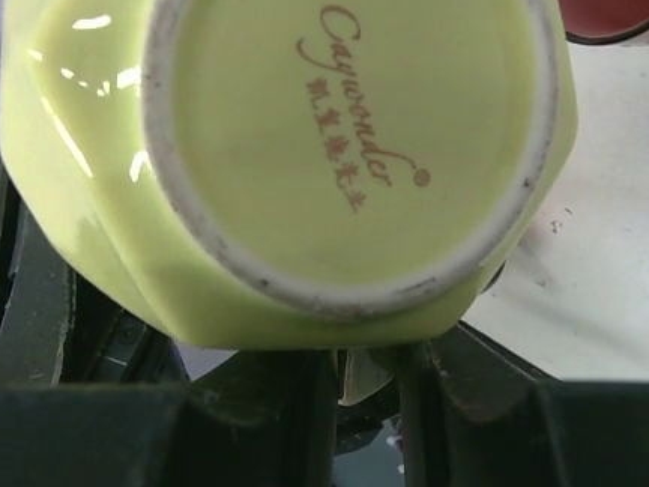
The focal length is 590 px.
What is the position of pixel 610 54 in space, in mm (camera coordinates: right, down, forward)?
(165, -109, 321)

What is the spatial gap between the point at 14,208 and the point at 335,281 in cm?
12.5

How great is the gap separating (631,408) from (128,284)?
7.1 centimetres

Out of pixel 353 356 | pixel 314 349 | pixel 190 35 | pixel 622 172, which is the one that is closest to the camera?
pixel 190 35

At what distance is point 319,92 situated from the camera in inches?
3.02

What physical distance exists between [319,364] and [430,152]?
0.04 metres

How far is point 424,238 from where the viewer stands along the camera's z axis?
8.3 centimetres

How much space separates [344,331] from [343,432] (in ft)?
1.30

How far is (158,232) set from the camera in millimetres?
80

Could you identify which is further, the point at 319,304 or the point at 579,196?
the point at 579,196

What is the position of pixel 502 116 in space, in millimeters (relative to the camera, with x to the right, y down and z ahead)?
(26, -19, 84)

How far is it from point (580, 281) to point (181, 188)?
34.9 cm

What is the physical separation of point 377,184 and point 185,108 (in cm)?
2.7

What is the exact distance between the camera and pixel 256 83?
0.07m

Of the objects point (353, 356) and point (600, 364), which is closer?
point (353, 356)

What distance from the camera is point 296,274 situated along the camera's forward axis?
0.08m

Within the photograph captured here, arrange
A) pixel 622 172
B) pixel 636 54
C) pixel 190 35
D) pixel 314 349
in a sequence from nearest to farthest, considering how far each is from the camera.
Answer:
pixel 190 35 < pixel 314 349 < pixel 636 54 < pixel 622 172

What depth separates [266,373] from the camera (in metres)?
0.08

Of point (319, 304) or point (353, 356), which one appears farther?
point (353, 356)

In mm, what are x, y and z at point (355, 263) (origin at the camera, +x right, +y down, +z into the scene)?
(4, 3, 81)

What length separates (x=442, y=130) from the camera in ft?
0.27

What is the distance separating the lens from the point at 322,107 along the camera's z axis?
0.08m

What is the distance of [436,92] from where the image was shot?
0.08m
